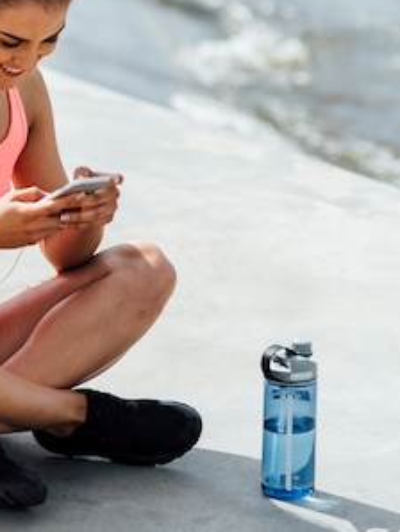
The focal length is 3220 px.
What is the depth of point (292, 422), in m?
6.876
